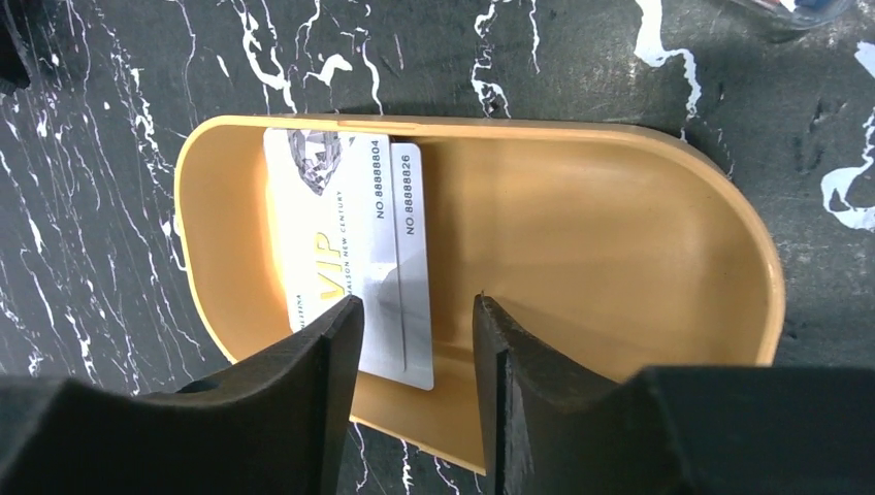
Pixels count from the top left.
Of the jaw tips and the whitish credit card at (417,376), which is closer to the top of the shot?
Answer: The jaw tips
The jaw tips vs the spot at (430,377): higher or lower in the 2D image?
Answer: Higher
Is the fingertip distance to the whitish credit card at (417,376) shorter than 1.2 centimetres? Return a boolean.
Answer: False
